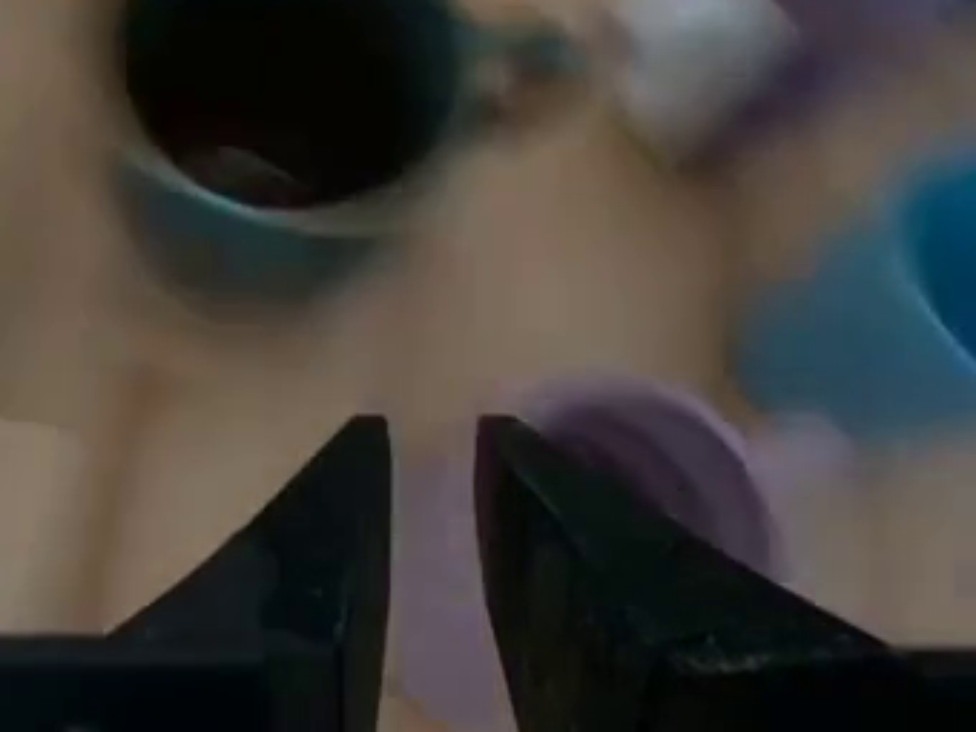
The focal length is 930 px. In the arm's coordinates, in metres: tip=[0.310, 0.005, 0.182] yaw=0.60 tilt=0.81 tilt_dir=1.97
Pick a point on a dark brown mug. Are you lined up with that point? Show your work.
Dark brown mug: at (285, 67)
Going straight down, the gripper lands at: (271, 637)
Offset right in the picture ~ -0.009 m
Offset up in the picture ~ 0.160 m
Picture right, in the arm's axes = (cos(yaw), sin(yaw)) = (cos(0.60), sin(0.60)) = (0.825, 0.565)
Picture up, in the arm's axes = (-sin(yaw), cos(yaw)) = (-0.565, 0.825)
Move = offset right * picture right + offset up * picture up = -0.009 * (0.825, 0.565) + 0.160 * (-0.565, 0.825) = (-0.098, 0.127) m
Target = tip + move = (0.310, 0.005) + (-0.098, 0.127) = (0.212, 0.132) m
Distance to move = sqrt((-0.098)**2 + 0.127**2) = 0.160 m
Lined up (within 0.02 m)? 0.160 >= 0.02, so no
